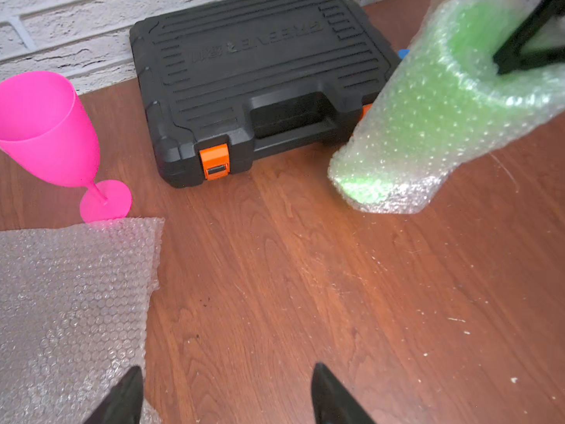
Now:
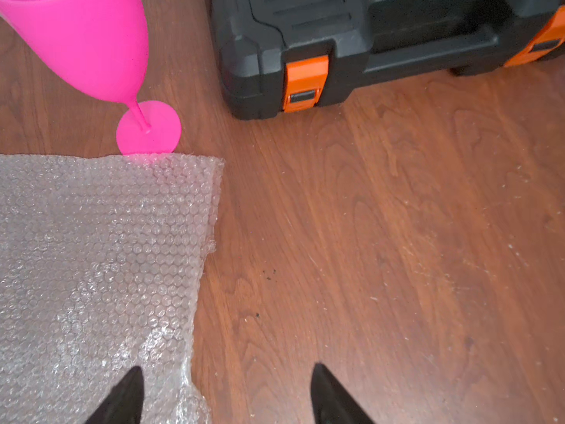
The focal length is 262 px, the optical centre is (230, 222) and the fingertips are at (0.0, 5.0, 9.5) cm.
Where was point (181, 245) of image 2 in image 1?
[132, 287]
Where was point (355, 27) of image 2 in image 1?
[240, 126]
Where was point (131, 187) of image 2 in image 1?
[91, 247]
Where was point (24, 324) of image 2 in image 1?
out of view
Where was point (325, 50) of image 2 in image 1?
[223, 141]
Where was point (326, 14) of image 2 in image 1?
[221, 119]
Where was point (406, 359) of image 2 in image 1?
[312, 353]
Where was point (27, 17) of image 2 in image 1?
[19, 148]
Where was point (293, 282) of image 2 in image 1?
[223, 306]
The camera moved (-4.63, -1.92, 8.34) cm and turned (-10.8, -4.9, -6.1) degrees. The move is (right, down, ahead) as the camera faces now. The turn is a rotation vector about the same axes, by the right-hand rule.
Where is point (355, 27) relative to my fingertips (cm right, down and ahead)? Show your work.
In image 1: (240, 126)
Lens distortion: small
Without the rotation = (240, 126) rotated by (10.8, 4.9, 6.1) degrees = (279, 67)
Disparity in x = 279 − 355 = -76 px
Pixels from centre = 279 − 230 = 49 px
Depth = (focal length × move right − pixels from centre × move ahead) ÷ disparity = (262 × (-4.63) − 49 × 8.34) ÷ (-76) = (-1213.06 − 408.66) ÷ (-76) = -1621.72 ÷ (-76) = 21.3 cm
Right of the camera ≈ 10.2 cm
Down from the camera ≈ -14.9 cm
Offset = (right, down, depth) − fingertips = (10.2, -14.9, 21.3) − (0.0, 5.0, 9.5) = (10.2, -19.9, 11.8) cm
Between the fingers? no
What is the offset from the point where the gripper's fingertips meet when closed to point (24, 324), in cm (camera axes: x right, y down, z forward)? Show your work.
In image 1: out of view, so can't triangulate
Estimated depth ≈ 25.6 cm
Right of the camera ≈ -20.1 cm
Down from the camera ≈ 9.3 cm
Offset = (right, down, depth) − fingertips = (-20.1, 9.3, 25.6) − (0.0, 5.0, 9.5) = (-20.1, 4.3, 16.1) cm
Between the fingers? no
